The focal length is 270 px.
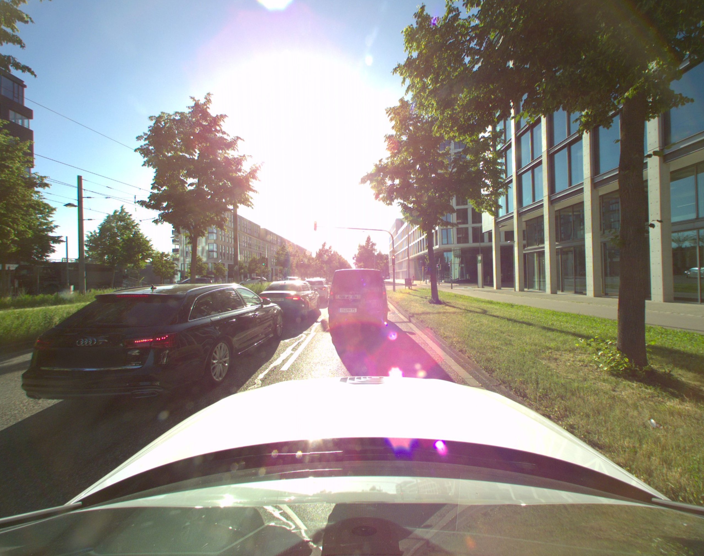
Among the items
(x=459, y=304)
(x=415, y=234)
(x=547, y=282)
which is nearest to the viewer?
(x=459, y=304)

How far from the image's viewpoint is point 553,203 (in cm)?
1975

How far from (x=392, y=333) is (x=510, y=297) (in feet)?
48.5

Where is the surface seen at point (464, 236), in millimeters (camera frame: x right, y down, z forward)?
(20520, -7333, 47901)

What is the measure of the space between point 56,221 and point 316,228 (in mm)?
27325

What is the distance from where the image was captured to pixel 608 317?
9349 mm

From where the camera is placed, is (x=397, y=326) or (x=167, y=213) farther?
(x=167, y=213)

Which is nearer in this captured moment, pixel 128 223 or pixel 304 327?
pixel 304 327

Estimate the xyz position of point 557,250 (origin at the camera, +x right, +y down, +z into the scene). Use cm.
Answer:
(1564, -206, 1993)

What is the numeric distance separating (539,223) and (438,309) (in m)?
20.5

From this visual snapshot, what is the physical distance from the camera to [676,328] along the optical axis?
23.1 feet

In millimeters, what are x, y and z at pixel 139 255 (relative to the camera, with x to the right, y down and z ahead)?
(-19037, -1976, 24578)

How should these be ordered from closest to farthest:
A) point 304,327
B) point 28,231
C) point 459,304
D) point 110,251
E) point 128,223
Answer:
1. point 304,327
2. point 459,304
3. point 28,231
4. point 110,251
5. point 128,223

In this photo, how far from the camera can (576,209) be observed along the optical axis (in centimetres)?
2179

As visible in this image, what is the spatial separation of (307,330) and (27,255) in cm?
3398

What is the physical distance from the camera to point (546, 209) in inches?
801

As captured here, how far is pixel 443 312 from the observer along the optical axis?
971 centimetres

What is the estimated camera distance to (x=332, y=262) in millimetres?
68769

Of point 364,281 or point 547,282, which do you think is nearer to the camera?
point 364,281

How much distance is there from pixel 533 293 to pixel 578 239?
5020 mm

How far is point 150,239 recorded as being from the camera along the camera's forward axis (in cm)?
2479

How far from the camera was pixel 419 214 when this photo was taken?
516 inches

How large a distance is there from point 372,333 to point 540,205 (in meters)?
21.5
